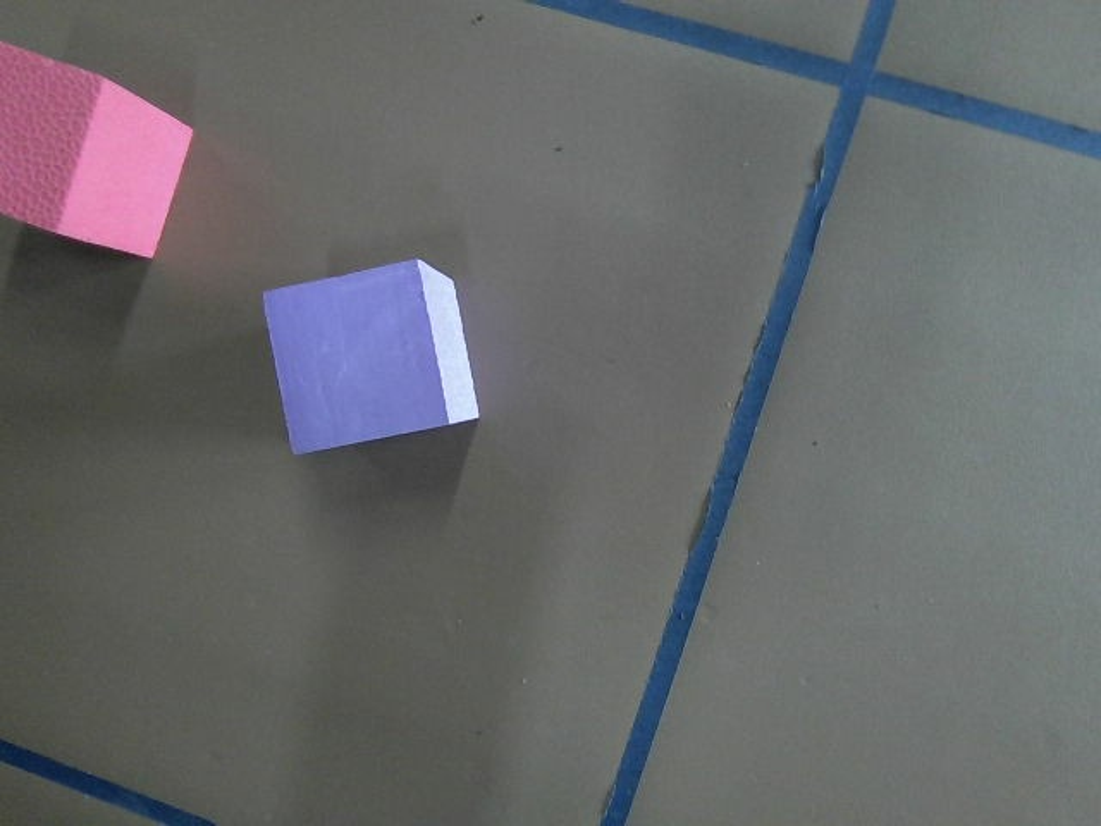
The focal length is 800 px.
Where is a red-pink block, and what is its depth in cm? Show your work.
Position in the image: (93, 155)
Edges: (52, 229), (100, 76)
Size in pixels = √((100 - 52)² + (229 - 76)²) = 160 px
Physical size ≈ 5.9 cm
Distance from the camera = focal length × physical size / size in pixels = 800 × 5.9 / 160 = 29.5 cm
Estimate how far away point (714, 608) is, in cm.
33.6
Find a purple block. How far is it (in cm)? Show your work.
Position in the image: (369, 345)
Edges: (354, 275), (386, 435)
Size in pixels = √((386 - 354)² + (435 - 275)²) = 163 px
Physical size ≈ 5.9 cm
Distance from the camera = focal length × physical size / size in pixels = 800 × 5.9 / 163 = 29.0 cm
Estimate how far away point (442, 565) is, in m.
0.347
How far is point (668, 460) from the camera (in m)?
0.336
